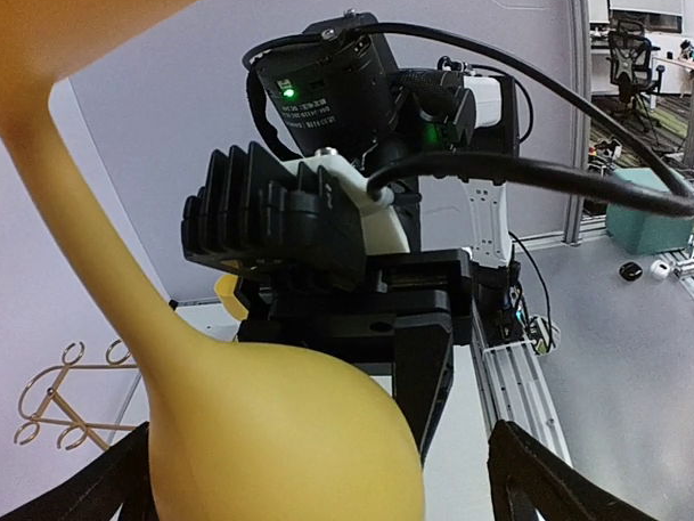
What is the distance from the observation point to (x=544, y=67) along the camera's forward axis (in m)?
0.634

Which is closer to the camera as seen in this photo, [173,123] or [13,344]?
[13,344]

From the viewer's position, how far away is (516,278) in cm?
63.7

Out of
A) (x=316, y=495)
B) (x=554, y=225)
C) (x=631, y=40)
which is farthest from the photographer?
(x=631, y=40)

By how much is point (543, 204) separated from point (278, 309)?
0.841 m

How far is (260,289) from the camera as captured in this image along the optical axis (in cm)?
16.6

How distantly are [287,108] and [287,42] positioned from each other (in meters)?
0.033

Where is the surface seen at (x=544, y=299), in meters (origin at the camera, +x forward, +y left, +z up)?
(0.721, -0.402, -0.080)

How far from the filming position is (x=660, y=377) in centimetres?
50.4

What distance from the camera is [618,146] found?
2858 millimetres

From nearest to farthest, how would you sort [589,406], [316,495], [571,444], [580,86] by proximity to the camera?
[316,495]
[571,444]
[589,406]
[580,86]

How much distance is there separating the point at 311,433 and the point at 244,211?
4.8cm

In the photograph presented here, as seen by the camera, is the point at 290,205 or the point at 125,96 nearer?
the point at 290,205

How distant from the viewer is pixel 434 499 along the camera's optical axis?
1.548 ft

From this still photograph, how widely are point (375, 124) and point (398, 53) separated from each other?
56.6 cm

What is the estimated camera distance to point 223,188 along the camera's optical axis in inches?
3.25

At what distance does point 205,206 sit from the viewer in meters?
0.082

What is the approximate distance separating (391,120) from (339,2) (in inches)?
21.98

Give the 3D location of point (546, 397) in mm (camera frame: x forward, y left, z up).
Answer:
(550, -325, -223)

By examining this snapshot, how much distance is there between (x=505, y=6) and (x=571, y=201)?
0.459m

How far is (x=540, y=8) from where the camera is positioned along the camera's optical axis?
0.565m

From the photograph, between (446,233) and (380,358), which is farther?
(446,233)

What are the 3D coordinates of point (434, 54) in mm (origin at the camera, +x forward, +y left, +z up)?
(634, -165, 377)
